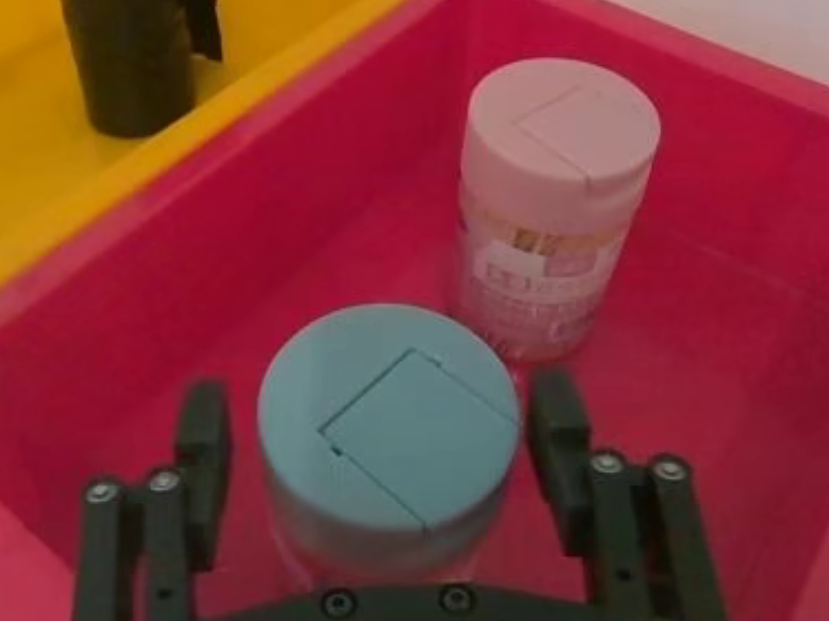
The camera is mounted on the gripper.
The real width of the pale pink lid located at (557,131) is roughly 4.5 centimeters.
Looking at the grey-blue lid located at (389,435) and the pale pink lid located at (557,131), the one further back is the pale pink lid.
